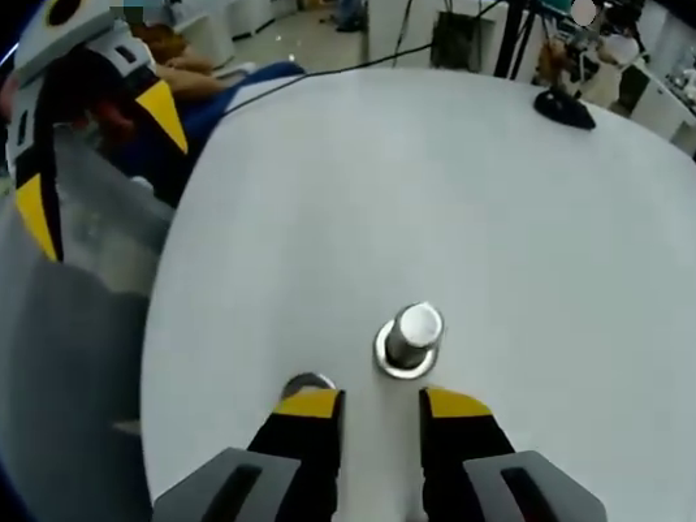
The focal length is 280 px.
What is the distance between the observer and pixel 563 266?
0.166 metres

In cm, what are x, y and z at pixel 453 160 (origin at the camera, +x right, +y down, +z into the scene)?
(9.4, -9.2, 22.5)

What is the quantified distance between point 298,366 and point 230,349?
4.9cm

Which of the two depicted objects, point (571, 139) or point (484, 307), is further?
point (571, 139)

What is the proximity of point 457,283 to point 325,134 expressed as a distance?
0.190 m

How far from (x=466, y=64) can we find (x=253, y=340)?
2503 millimetres

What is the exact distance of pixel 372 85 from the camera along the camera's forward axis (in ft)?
0.991

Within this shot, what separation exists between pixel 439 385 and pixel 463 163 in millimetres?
188

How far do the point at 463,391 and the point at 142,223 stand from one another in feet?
0.975

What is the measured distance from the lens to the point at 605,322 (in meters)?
0.140

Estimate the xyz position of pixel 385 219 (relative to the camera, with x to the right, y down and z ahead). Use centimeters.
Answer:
(2.8, -3.1, 20.0)

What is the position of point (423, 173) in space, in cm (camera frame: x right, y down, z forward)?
(6.3, -7.4, 21.9)

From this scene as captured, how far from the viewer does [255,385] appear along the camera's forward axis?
0.153 metres

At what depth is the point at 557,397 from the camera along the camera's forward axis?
0.124 metres

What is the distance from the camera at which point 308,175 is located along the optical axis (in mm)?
230

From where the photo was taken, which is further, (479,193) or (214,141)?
(214,141)

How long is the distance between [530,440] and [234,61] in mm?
3722

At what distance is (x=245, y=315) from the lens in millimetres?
176

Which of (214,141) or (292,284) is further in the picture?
(214,141)

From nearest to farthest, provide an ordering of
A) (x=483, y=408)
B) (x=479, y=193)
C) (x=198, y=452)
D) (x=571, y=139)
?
1. (x=483, y=408)
2. (x=198, y=452)
3. (x=479, y=193)
4. (x=571, y=139)

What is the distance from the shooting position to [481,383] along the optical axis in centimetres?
13.9

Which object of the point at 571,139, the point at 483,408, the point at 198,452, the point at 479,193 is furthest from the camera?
the point at 571,139

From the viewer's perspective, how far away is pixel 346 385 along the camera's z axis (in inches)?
5.87
